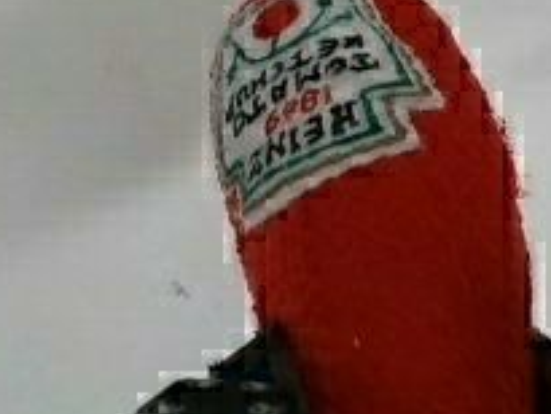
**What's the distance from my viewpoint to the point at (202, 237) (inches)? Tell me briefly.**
The camera is separated from the point at (202, 237) by 12.5 in.

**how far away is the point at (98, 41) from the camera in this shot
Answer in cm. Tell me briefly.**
Seen from the camera, the point at (98, 41) lies at a depth of 32.1 cm.

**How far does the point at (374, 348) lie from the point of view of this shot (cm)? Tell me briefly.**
The point at (374, 348) appears at a camera distance of 14.1 cm.

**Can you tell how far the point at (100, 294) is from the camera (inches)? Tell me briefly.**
Relative to the camera, the point at (100, 294) sits at a depth of 12.4 in.

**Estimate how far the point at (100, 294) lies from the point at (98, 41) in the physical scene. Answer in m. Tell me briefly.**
The distance from the point at (98, 41) to the point at (100, 294) is 0.098 m.

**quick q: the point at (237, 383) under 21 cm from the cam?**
yes

